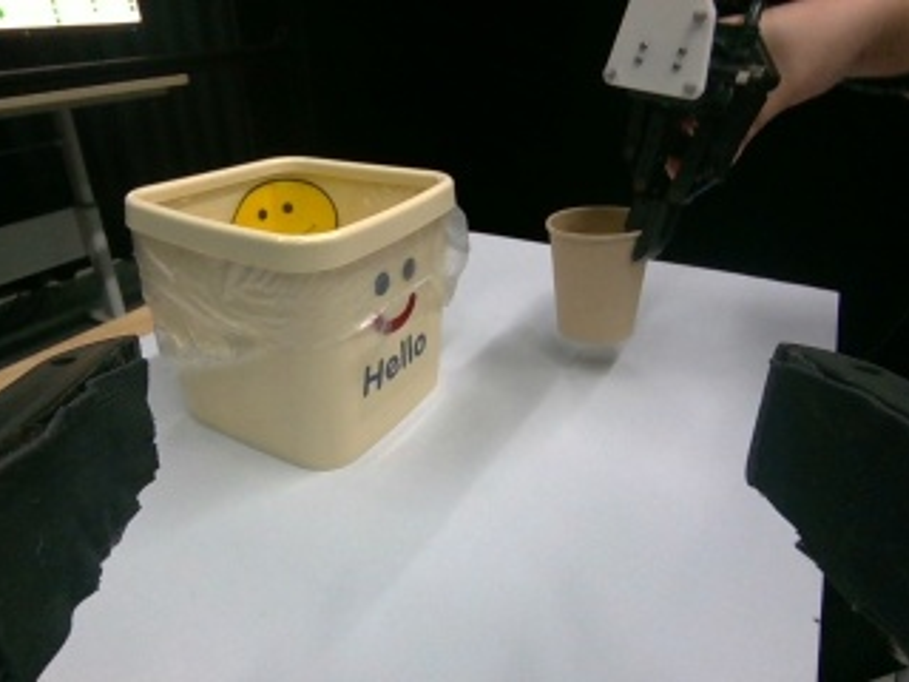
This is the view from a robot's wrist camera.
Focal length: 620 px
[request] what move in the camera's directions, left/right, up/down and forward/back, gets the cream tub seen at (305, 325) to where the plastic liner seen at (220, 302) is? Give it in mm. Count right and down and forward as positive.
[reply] -49, -13, 16
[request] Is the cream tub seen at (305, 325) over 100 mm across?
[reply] Yes
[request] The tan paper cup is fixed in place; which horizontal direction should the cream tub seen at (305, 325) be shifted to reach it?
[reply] right
